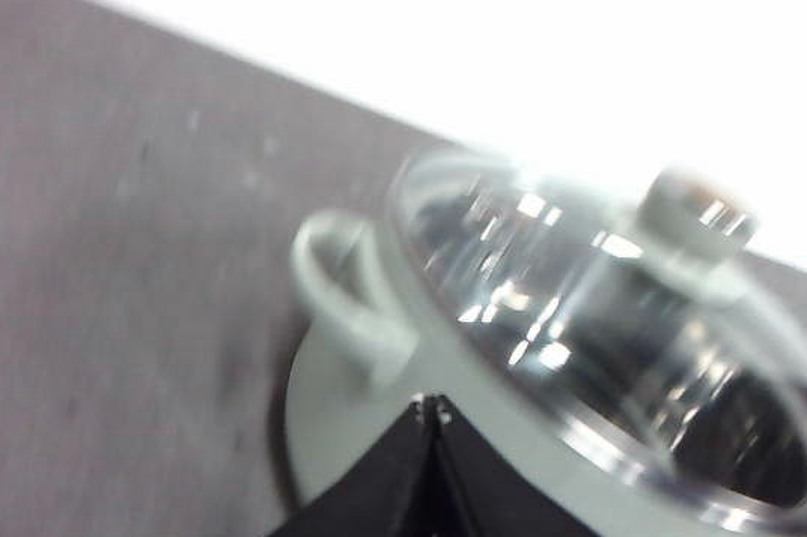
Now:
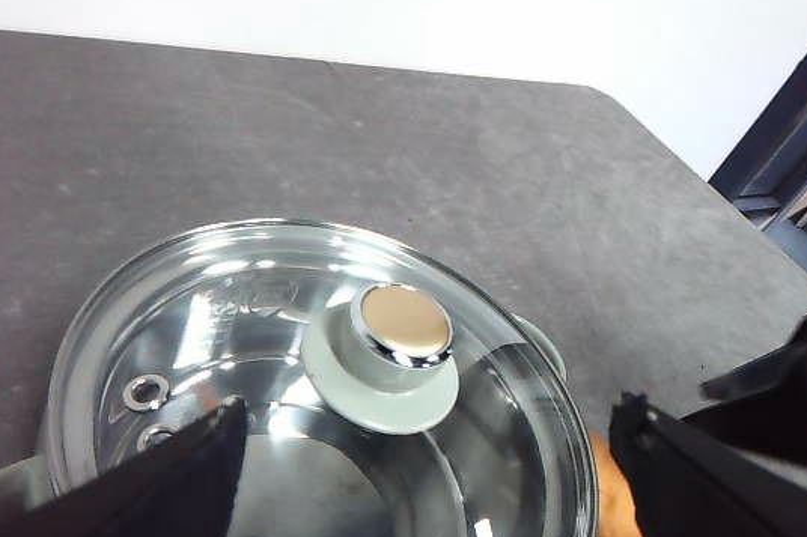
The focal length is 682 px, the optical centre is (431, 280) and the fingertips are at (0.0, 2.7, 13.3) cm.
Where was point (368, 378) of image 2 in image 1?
[672, 236]
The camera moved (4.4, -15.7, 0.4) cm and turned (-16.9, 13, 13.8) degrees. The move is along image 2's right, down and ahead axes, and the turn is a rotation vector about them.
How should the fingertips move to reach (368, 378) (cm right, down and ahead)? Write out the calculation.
Same point in image 1: (672, 236)
Lens distortion: small
With the camera's turn undone = (672, 236) rotated by (16.9, -13, -13.8) degrees = (478, -8)
Parallax in y = -8 − 378 = -386 px
Pixels from centre = -8 − 280 = -288 px
Depth = (focal length × move down − pixels from centre × move ahead) ÷ parallax = (682 × (-15.7) − (-288) × 0.4) ÷ (-386) = (-10707.4 − (-115.2)) ÷ (-386) = -10592.2 ÷ (-386) = 27.4 cm
Right of the camera = (x − centre x) × depth ÷ focal length = (368 − 431) × 27.4 ÷ 682 = -2.5 cm
Down from the camera = (y − centre y) × depth ÷ focal length = (378 − 280) × 27.4 ÷ 682 = 3.9 cm
Offset = (right, down, depth) − fingertips = (-2.5, 3.9, 27.4) − (0.0, 2.7, 13.3) = (-2.5, 1.2, 14.1) cm
Between the fingers? no
